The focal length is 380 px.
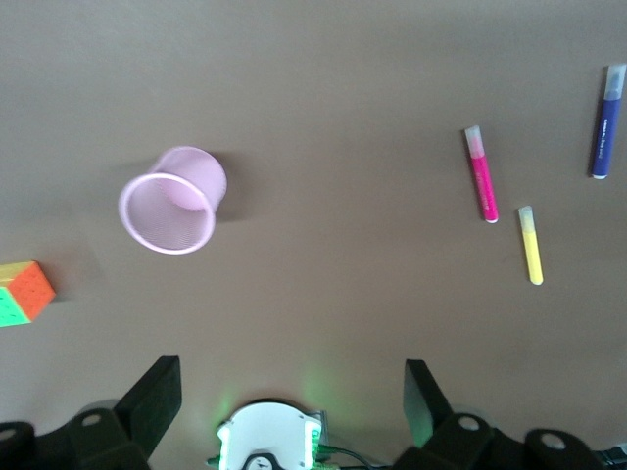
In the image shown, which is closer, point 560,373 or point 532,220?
point 532,220

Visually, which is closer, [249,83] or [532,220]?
[249,83]

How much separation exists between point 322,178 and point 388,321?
25.5cm

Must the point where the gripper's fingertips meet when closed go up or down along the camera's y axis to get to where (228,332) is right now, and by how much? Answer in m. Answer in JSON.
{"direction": "down", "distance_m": 0.081}

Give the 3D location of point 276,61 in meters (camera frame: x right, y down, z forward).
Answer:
(-0.041, -0.186, 0.394)

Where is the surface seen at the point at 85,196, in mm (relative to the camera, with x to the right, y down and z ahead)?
(-283, -53, 464)

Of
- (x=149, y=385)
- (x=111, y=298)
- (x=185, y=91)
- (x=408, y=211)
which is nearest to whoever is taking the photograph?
(x=149, y=385)

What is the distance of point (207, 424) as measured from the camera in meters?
0.695

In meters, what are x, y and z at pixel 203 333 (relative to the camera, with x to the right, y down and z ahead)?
(-0.173, 0.145, 0.581)

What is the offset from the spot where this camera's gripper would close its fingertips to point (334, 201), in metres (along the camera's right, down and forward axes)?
(0.034, -0.110, 0.313)

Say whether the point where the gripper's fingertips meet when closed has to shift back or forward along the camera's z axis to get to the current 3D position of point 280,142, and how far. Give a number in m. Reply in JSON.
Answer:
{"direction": "forward", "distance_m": 0.274}

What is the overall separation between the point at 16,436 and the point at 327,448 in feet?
2.405

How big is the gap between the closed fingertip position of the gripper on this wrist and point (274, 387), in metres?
0.525

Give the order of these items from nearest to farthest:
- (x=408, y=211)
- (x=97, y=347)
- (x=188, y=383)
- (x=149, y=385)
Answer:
(x=149, y=385)
(x=408, y=211)
(x=97, y=347)
(x=188, y=383)

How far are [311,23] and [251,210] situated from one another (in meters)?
0.220

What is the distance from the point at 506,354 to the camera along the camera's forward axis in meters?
0.630

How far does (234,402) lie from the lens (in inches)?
26.25

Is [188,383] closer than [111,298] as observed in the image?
No

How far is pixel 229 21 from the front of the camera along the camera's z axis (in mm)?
375

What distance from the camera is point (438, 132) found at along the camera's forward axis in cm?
43.9

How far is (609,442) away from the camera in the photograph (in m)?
0.771

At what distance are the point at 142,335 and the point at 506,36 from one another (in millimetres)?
616

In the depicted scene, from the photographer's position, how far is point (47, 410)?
0.663m

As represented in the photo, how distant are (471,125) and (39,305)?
0.596m

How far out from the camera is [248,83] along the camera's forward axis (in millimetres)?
405

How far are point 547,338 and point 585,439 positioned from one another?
13.12 inches

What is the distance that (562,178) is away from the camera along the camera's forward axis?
1.547 ft
